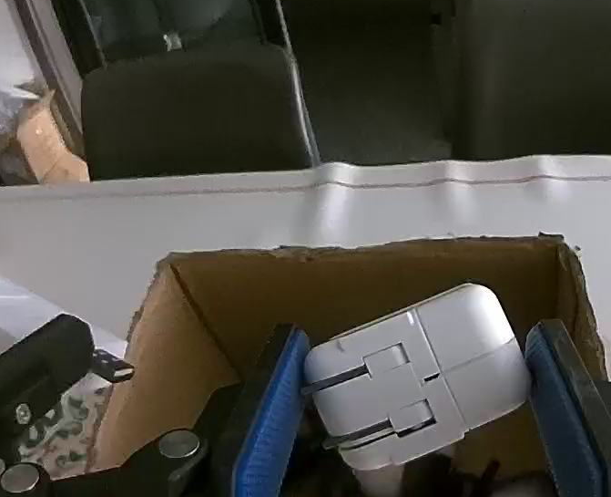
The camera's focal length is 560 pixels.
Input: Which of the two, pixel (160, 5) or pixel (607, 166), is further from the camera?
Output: pixel (160, 5)
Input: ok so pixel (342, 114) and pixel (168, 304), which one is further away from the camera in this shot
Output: pixel (342, 114)
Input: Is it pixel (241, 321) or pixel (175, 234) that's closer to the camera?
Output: pixel (241, 321)
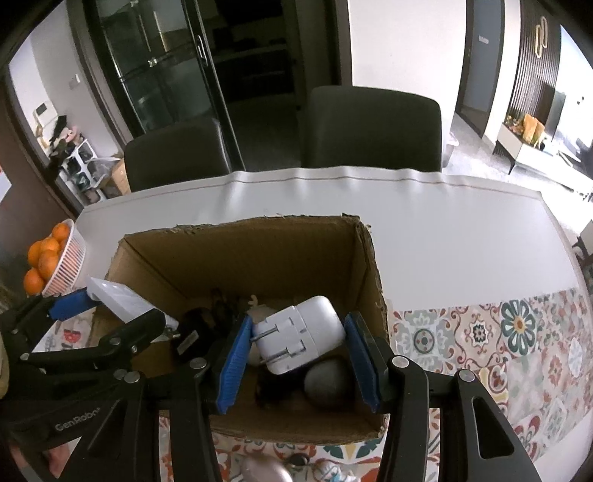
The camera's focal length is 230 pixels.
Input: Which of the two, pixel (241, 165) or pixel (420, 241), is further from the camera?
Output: pixel (241, 165)
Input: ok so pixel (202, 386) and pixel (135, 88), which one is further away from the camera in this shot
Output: pixel (135, 88)
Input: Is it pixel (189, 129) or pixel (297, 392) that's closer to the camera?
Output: pixel (297, 392)
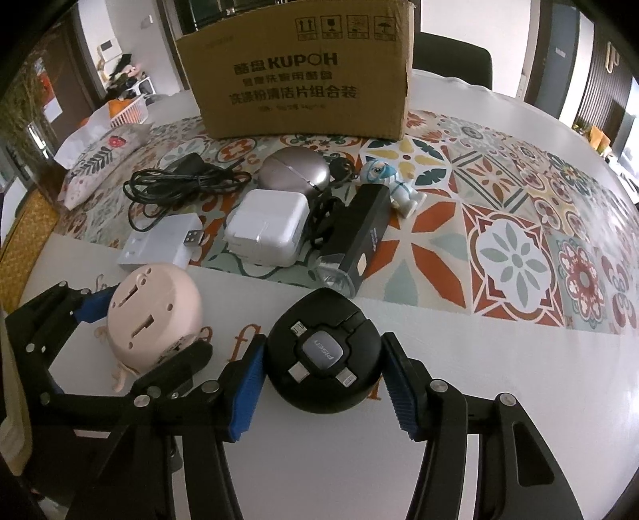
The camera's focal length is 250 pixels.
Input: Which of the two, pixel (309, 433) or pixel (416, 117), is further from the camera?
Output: pixel (416, 117)
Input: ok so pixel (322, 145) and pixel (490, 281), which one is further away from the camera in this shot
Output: pixel (322, 145)
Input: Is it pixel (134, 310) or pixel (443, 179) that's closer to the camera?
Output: pixel (134, 310)
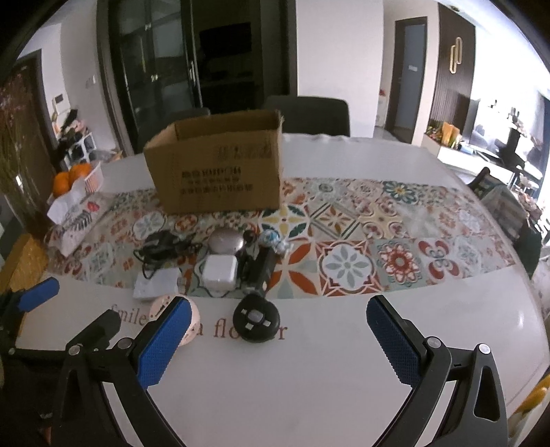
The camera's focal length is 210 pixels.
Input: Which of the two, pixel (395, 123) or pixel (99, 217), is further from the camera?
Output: pixel (395, 123)
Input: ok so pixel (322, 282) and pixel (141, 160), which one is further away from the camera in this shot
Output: pixel (141, 160)
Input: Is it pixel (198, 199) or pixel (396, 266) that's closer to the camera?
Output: pixel (396, 266)
